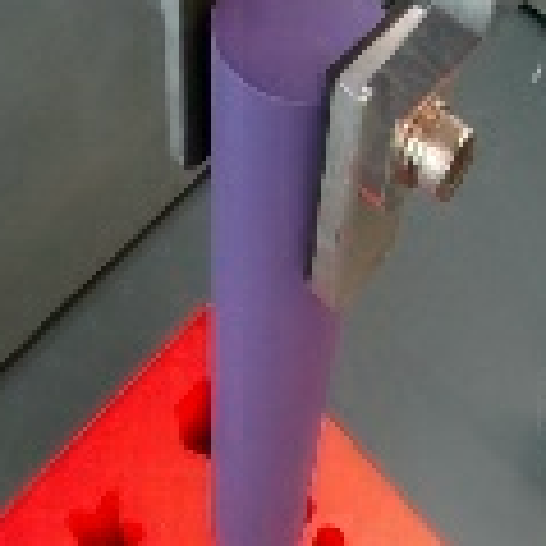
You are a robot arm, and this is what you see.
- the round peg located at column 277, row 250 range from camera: 5.9 inches
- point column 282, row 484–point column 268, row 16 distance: 4.3 inches
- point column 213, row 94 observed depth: 5.6 inches
